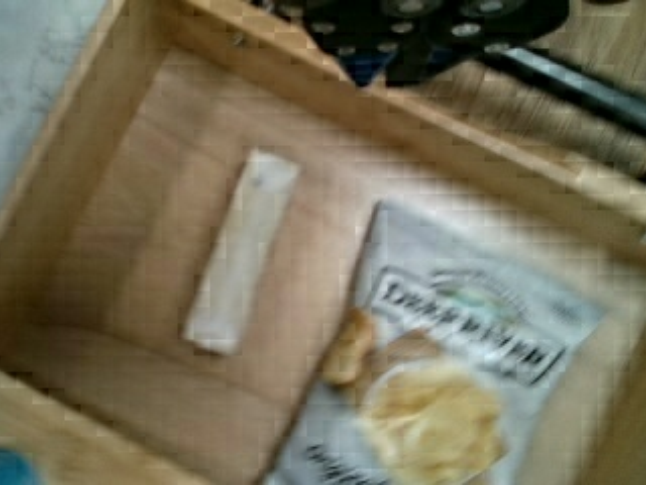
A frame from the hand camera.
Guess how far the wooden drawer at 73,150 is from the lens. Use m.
0.342m
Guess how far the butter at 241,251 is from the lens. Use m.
0.355m
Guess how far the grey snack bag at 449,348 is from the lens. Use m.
0.334m
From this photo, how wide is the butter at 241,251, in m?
0.031m
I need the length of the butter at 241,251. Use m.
0.118m
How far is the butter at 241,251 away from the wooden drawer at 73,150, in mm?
108mm
